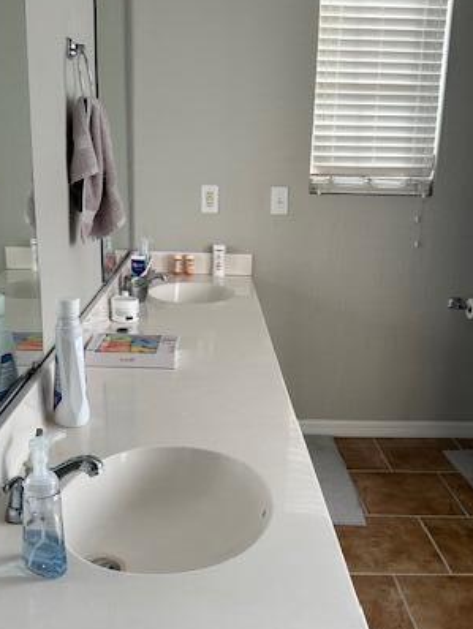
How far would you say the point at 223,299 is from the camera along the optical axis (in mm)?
2987

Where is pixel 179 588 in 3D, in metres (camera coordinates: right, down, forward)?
(-0.08, 0.37, 0.93)

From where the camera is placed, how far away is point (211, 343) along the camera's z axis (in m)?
2.17

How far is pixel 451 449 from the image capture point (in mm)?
3455

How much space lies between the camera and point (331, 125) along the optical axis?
129 inches

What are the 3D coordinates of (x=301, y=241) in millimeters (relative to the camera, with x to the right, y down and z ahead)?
(301, -337, 3343)

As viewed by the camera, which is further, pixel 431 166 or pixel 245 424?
pixel 431 166

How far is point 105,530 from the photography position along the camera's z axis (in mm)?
1308

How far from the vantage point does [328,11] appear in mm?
3175

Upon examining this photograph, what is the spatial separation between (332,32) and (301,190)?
679 millimetres

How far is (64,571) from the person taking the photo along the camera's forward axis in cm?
96

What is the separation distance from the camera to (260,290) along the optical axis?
3387 millimetres

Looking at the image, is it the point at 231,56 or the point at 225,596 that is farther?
the point at 231,56

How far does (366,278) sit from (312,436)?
0.82m

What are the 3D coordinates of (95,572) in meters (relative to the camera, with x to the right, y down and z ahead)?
(-0.20, 0.36, 0.97)

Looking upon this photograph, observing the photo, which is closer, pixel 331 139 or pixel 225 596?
pixel 225 596

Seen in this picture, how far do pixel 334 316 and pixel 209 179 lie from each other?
34.5 inches

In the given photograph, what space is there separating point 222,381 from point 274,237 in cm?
163

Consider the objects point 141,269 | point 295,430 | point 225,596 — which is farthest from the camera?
point 141,269

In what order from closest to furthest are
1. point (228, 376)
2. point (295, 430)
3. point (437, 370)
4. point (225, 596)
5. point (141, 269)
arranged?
point (225, 596), point (295, 430), point (228, 376), point (141, 269), point (437, 370)

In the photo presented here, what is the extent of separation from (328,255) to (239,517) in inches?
88.2

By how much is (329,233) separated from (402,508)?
4.21ft

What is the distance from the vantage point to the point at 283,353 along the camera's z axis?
3.48 metres
